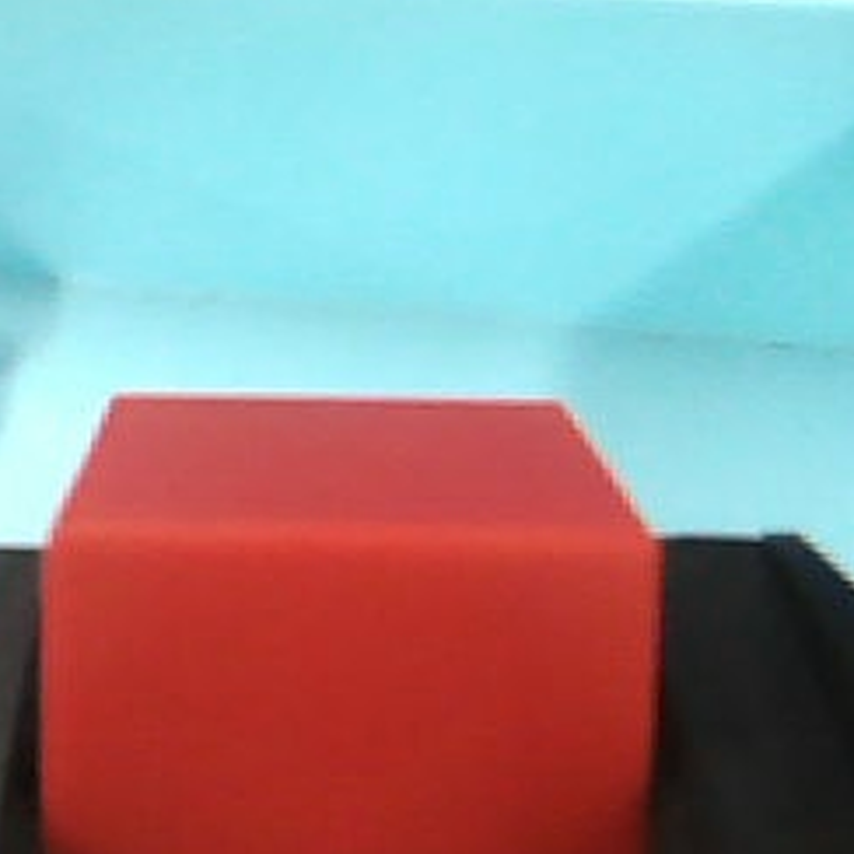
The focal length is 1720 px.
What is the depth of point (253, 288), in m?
0.46
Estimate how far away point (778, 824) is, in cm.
8.0
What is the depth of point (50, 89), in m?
0.43
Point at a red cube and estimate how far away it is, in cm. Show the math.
Location: (348, 631)
Endpoints: (43, 741), (652, 741)
Apparent size = 652 - 43 = 609 px
True size ≈ 3.2 cm
Distance from the camera = focal length * true size / apparent size = 1720 * 3.2 / 609 = 9.0 cm
